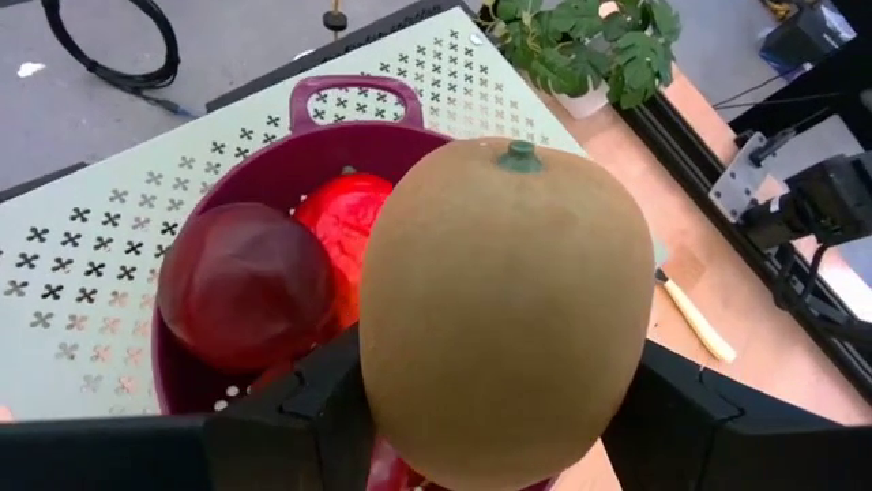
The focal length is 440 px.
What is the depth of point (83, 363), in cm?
17.0
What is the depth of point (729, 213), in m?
0.56
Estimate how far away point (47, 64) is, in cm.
115.1
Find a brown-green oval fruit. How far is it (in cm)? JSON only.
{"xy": [507, 287], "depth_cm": 6.6}
